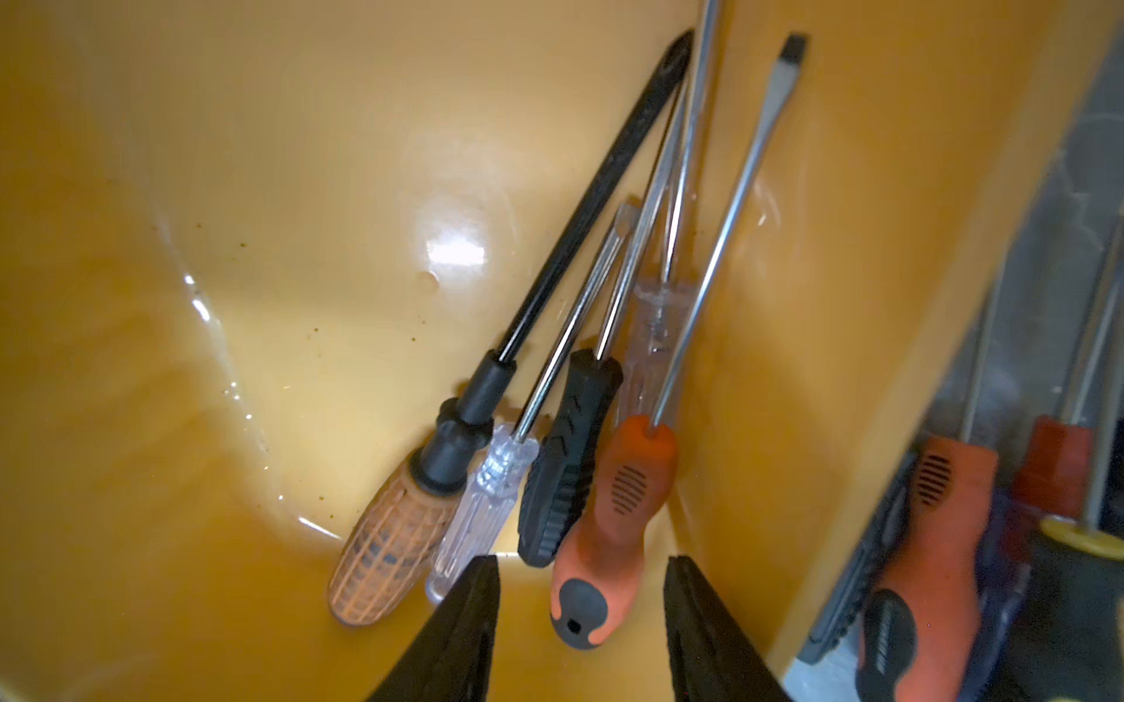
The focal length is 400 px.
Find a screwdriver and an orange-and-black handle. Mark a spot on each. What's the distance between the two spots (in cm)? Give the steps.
Screwdriver: pixel (407, 515), depth ≈ 12.2 cm
Orange-and-black handle: pixel (922, 610), depth ≈ 11.0 cm
Gap in the image plane ≈ 15.0 cm
Depth gap = 12.2 - 11.0 = 1.2 cm
Distance = sqrt(gap in the image plane^2 + depth gap^2) = sqrt(15.0^2 + 1.2^2) = 15.0 cm
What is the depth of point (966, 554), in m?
0.110
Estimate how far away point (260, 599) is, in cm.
12.9
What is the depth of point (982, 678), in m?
0.106
